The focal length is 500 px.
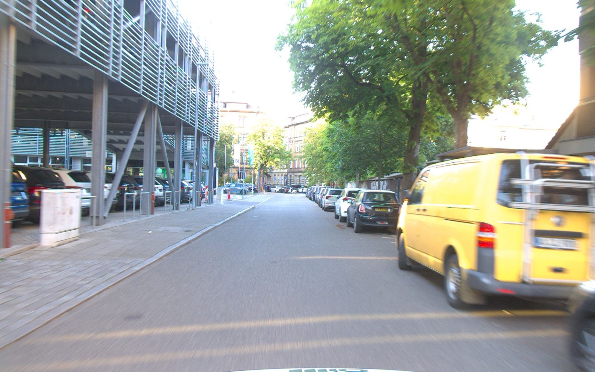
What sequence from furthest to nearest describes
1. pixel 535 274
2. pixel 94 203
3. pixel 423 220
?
pixel 94 203 > pixel 423 220 > pixel 535 274

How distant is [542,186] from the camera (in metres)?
5.51

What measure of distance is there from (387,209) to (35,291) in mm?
11726

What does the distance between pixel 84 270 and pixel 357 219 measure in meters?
10.1

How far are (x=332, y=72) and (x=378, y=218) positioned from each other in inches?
319

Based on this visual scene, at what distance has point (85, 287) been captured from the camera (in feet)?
23.7

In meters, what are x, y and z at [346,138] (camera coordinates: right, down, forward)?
(3.01, -2.92, 34.17)

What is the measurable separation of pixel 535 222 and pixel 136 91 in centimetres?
1789

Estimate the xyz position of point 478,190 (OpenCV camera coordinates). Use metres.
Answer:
(2.21, 0.09, 6.26)

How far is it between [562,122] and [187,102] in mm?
17982

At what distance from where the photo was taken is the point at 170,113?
25.5 m

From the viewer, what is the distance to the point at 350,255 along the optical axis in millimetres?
10975

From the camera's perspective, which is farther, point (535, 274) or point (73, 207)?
point (73, 207)

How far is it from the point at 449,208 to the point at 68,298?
5.28 m

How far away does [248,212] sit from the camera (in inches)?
1084

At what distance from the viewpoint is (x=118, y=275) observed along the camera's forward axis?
817 cm

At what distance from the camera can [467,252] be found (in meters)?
6.26

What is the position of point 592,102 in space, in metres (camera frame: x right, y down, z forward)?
(8.97, -2.38, 15.47)

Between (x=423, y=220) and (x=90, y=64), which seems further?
(x=90, y=64)

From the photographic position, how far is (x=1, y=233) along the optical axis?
32.1 feet

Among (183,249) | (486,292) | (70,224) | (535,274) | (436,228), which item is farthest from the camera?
(183,249)

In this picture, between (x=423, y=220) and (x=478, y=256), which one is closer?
(x=478, y=256)

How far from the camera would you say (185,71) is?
25430 mm
